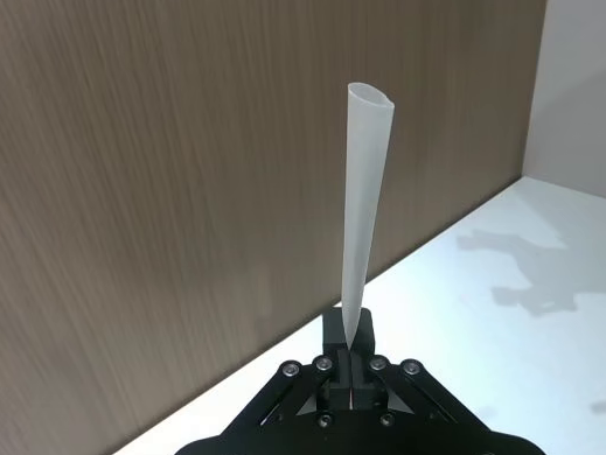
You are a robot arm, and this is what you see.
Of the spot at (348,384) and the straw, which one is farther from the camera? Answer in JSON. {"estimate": "spot at (348,384)"}
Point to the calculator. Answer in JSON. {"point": null}
